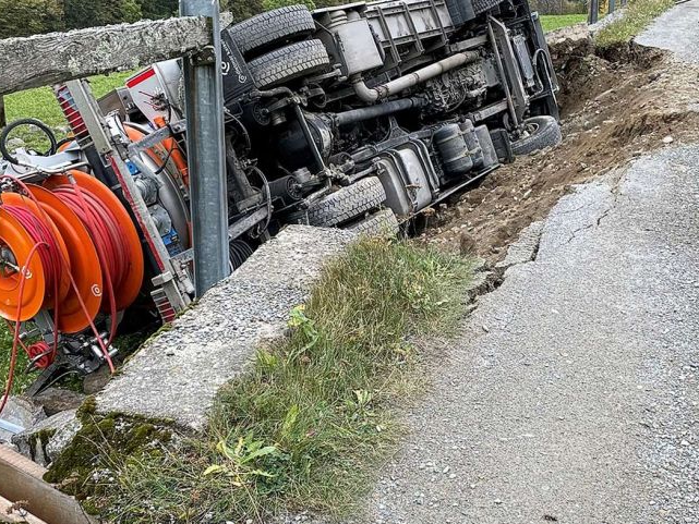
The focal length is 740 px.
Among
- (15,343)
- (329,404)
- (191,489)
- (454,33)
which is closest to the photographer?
(191,489)

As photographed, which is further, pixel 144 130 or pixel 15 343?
pixel 144 130

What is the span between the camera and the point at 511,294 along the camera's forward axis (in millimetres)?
4167

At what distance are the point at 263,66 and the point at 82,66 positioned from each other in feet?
11.6

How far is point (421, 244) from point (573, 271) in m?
1.56

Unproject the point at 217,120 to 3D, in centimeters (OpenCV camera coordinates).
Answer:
(-68, -73, 379)

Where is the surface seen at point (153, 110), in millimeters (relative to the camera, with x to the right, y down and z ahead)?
(-1691, -1305, 6362)

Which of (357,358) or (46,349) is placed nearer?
(357,358)

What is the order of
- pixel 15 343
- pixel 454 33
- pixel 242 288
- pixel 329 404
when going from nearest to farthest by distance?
pixel 329 404 < pixel 242 288 < pixel 15 343 < pixel 454 33

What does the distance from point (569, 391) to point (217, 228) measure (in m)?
1.96

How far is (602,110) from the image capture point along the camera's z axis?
37.7 feet

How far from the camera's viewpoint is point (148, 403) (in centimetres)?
282

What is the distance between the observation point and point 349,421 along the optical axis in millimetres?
2913

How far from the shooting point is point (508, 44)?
10.6 meters

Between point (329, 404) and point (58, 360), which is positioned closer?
point (329, 404)

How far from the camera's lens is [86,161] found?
526 cm

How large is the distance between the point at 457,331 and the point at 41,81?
7.20 feet

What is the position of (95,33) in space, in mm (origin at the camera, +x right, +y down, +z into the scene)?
(-1049, -945, 3044)

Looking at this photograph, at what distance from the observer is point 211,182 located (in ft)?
12.7

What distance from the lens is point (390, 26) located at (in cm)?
853

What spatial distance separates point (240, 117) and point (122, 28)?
11.4 ft

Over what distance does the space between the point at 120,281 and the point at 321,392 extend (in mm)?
2660

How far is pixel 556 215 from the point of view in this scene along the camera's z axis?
572 cm
